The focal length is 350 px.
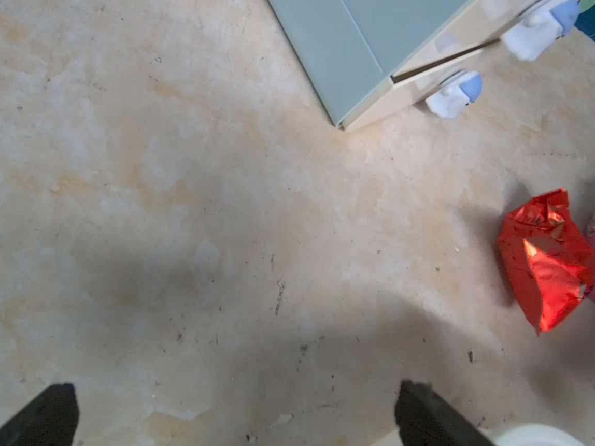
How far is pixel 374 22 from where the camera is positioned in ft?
0.56

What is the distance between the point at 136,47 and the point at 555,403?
0.32 meters

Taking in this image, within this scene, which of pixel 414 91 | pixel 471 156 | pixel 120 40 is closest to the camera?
pixel 120 40

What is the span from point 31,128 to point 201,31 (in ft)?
0.36

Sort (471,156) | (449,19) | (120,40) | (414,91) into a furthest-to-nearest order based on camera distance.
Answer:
(471,156) → (414,91) → (120,40) → (449,19)

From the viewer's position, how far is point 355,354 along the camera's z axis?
0.20 meters

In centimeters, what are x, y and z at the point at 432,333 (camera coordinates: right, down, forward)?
(7.6, 6.0, 22.0)

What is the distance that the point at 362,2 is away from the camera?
171 millimetres

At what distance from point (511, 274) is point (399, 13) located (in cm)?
16.8

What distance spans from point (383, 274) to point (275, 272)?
0.07 metres

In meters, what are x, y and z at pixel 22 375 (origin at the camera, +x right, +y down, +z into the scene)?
(-0.111, 0.058, 0.129)

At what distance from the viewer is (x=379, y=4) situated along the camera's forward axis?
0.542 feet

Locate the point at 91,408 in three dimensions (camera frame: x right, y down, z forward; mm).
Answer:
(-85, 72, 137)

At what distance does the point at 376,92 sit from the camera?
0.19 metres

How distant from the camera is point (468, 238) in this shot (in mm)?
253

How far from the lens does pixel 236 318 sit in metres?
0.17

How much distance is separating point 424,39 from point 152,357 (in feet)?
0.58

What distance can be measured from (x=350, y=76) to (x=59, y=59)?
156 millimetres

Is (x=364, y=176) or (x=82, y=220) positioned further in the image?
(x=364, y=176)

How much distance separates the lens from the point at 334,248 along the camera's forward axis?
0.20m

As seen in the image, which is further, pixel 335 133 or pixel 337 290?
pixel 335 133

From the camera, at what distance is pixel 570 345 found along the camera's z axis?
0.27m
